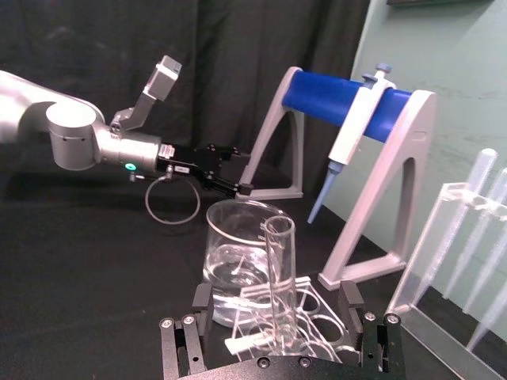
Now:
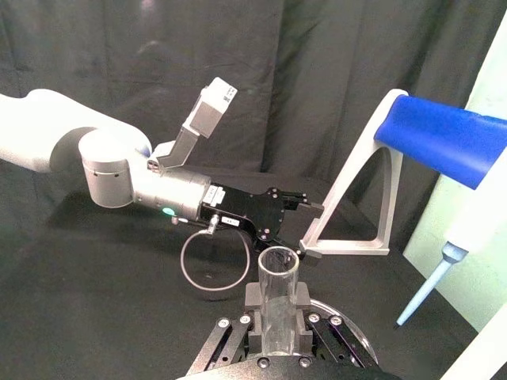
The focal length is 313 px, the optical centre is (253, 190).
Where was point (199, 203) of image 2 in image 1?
[155, 156]
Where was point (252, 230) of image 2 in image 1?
[200, 174]
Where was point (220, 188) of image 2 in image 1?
[170, 145]
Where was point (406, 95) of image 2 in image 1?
[301, 70]
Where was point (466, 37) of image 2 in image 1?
[344, 28]
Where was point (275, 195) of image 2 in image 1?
[213, 149]
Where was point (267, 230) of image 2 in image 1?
[211, 172]
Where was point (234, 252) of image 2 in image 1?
[183, 204]
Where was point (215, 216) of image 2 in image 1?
[170, 166]
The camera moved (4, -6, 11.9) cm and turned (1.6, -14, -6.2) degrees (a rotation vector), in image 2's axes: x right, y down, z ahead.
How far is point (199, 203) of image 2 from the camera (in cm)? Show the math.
Match in image 1: (155, 156)
Lens distortion: small
With the camera's turn undone = (155, 156) rotated by (-1.6, 14, 6.2) degrees = (238, 160)
Disparity in y = 160 - 203 = -43 px
Pixels from centre = 160 - 190 = -30 px
Depth = (focal length * move down - pixels from centre * move ahead) / disparity = (313 * (-6) - (-30) * 11.9) / (-43) = (-1878 - (-357)) / (-43) = -1521 / (-43) = 35.4 cm
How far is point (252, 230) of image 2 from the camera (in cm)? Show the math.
Match in image 1: (200, 174)
Lens distortion: small
With the camera's turn undone = (200, 174) rotated by (-1.6, 14, 6.2) degrees = (278, 181)
Disparity in y = 181 - 230 = -49 px
Pixels from centre = 181 - 190 = -9 px
Depth = (focal length * move down - pixels from centre * move ahead) / disparity = (313 * (-6) - (-9) * 11.9) / (-49) = (-1878 - (-107.1)) / (-49) = -1770.9 / (-49) = 36.1 cm
